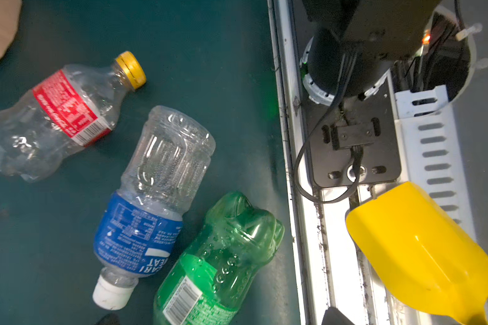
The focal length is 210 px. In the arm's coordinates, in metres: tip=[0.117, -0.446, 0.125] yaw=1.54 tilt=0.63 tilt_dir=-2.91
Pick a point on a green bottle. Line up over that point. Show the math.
Green bottle: at (213, 269)
Going straight down, the gripper lands at: (231, 283)
Gap right in the picture: about -0.011 m
Gap up in the picture: about 0.009 m
Picture right, in the arm's axes = (cos(yaw), sin(yaw)) = (cos(1.54), sin(1.54)) = (0.031, 1.000)
Picture up, in the arm's axes = (-sin(yaw), cos(yaw)) = (-1.000, 0.031)
Move = gap right * picture right + gap up * picture up = -0.011 * (0.031, 1.000) + 0.009 * (-1.000, 0.031) = (-0.009, -0.011) m
Goal = tip + move = (0.117, -0.446) + (-0.009, -0.011) = (0.108, -0.457) m
Distance to move = sqrt((-0.009)^2 + (-0.011)^2) = 0.014 m
Already lined up (within 0.02 m)? 0.014 < 0.02, so yes
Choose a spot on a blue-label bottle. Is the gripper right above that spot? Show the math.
Blue-label bottle: at (144, 220)
Going straight down, the gripper lands at: (231, 283)
Gap right in the picture: about -0.064 m
Gap up in the picture: about 0.041 m
Picture right, in the arm's axes = (cos(yaw), sin(yaw)) = (cos(1.54), sin(1.54)) = (0.031, 1.000)
Picture up, in the arm's axes = (-sin(yaw), cos(yaw)) = (-1.000, 0.031)
Move = gap right * picture right + gap up * picture up = -0.064 * (0.031, 1.000) + 0.041 * (-1.000, 0.031) = (-0.043, -0.063) m
Goal = tip + move = (0.117, -0.446) + (-0.043, -0.063) = (0.074, -0.509) m
Distance to move = sqrt((-0.043)^2 + (-0.063)^2) = 0.076 m
Lined up (within 0.02 m)? 0.076 >= 0.02, so no
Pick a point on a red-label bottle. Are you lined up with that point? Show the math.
Red-label bottle: at (62, 118)
Going straight down, the gripper lands at: (231, 283)
Gap right in the picture: about -0.149 m
Gap up in the picture: about 0.125 m
Picture right, in the arm's axes = (cos(yaw), sin(yaw)) = (cos(1.54), sin(1.54)) = (0.031, 1.000)
Picture up, in the arm's axes = (-sin(yaw), cos(yaw)) = (-1.000, 0.031)
Move = gap right * picture right + gap up * picture up = -0.149 * (0.031, 1.000) + 0.125 * (-1.000, 0.031) = (-0.130, -0.145) m
Goal = tip + move = (0.117, -0.446) + (-0.130, -0.145) = (-0.013, -0.591) m
Distance to move = sqrt((-0.130)^2 + (-0.145)^2) = 0.195 m
Lined up (within 0.02 m)? 0.195 >= 0.02, so no
